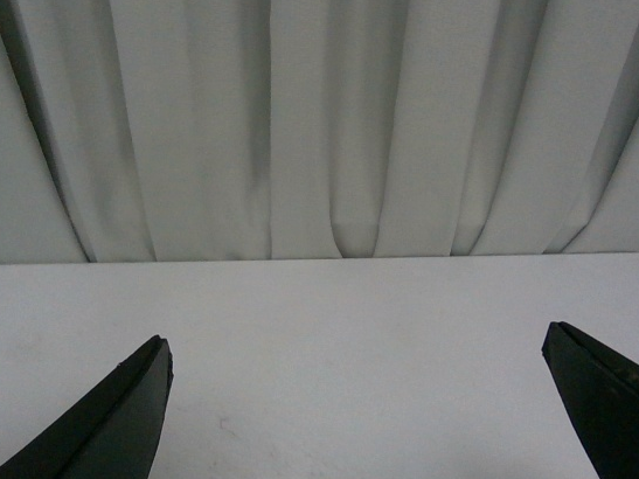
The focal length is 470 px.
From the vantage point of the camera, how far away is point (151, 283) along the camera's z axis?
54.5cm

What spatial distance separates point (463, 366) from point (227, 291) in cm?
26.5

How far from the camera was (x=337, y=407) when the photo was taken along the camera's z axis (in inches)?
15.76

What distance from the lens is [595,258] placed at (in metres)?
0.595

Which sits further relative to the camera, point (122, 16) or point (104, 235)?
point (104, 235)

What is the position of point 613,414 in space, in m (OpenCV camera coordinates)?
(0.051, 0.031, 0.083)

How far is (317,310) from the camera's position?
1.673ft

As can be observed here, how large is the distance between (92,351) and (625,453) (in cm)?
47.1

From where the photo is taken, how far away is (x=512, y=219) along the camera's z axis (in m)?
0.550

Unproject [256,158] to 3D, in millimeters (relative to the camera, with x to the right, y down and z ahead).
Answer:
(-66, -85, 485)

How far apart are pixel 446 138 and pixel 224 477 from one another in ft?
1.183

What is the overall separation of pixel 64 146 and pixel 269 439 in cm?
35.1

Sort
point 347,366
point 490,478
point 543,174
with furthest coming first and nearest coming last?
point 543,174
point 347,366
point 490,478

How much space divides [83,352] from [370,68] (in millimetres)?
394

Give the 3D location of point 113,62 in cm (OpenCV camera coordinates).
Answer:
(-19.5, -16.8, 43.0)

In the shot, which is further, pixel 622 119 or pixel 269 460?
pixel 622 119

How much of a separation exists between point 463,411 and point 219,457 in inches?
8.06

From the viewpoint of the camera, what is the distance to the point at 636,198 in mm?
535

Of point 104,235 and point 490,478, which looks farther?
point 104,235

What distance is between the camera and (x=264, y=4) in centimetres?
40.2

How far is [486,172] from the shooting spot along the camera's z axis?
1.690 feet

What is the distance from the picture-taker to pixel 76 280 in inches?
21.58

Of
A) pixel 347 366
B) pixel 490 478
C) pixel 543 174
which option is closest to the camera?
pixel 490 478
